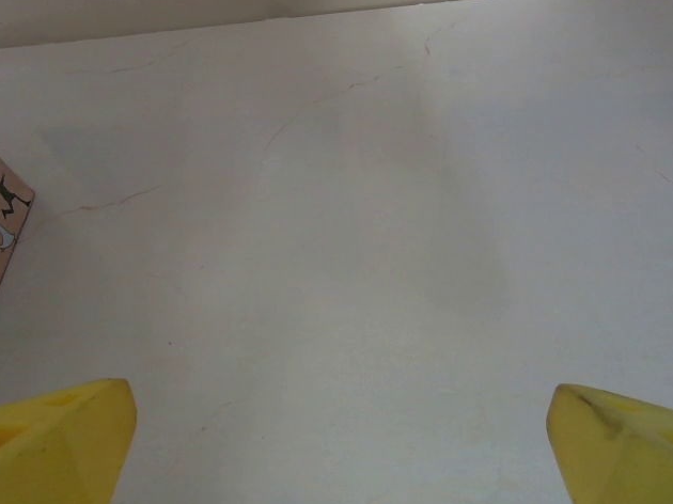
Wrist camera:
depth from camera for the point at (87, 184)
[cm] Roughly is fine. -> Approx. 27 centimeters
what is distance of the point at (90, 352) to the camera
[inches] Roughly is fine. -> Approx. 7 inches
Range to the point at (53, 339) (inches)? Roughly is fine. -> Approx. 8 inches
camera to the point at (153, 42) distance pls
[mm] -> Approx. 386 millimeters
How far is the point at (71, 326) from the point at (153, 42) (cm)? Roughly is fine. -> Approx. 30 centimeters
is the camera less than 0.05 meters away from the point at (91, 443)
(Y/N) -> N
